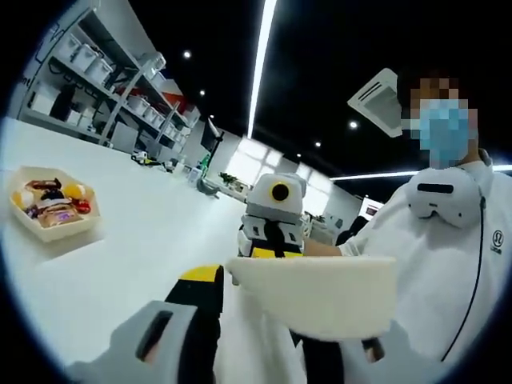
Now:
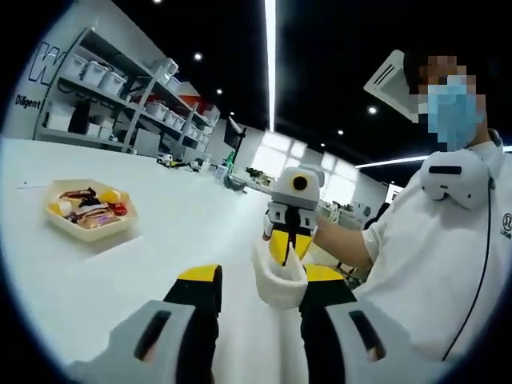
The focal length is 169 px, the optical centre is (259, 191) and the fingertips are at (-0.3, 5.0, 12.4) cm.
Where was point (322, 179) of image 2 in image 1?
[303, 189]
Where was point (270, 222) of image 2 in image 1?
[248, 239]
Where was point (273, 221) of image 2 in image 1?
[251, 237]
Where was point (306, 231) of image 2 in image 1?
[294, 248]
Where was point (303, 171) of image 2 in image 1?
[284, 179]
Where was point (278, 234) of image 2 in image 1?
[261, 252]
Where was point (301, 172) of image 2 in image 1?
[281, 179]
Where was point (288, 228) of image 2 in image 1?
[271, 245]
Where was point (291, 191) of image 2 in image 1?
[270, 201]
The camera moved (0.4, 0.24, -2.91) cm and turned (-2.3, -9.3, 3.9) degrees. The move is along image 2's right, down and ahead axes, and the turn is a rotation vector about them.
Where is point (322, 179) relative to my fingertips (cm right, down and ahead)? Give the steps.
Match in image 1: (303, 189)
Lens distortion: too large to triangulate
Depth by eye: about 28.8 cm
Right of the camera: about 11.1 cm
Down from the camera: about -2.2 cm
From the fingertips = (right, down, depth) - fingertips = (11.1, -2.2, 28.8) - (-0.3, 5.0, 12.4) = (11.4, -7.2, 16.4) cm
Between the fingers? no
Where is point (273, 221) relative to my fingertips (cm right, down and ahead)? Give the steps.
Match in image 1: (251, 237)
Lens distortion: small
Without the rotation = (251, 237) rotated by (2.3, 9.3, -3.9) degrees = (281, 230)
Parallax in y = 230 - 221 = 9 px, too small to triangulate
Depth by eye: about 22.6 cm
Right of the camera = (x - centre x) * depth / focal length = (273 - 259) * 22.6 / 169 = 1.9 cm
Down from the camera = (y - centre y) * depth / focal length = (221 - 191) * 22.6 / 169 = 4.0 cm
From the fingertips = (right, down, depth) - fingertips = (1.9, 4.0, 22.6) - (-0.3, 5.0, 12.4) = (2.2, -1.0, 10.2) cm
Between the fingers? no
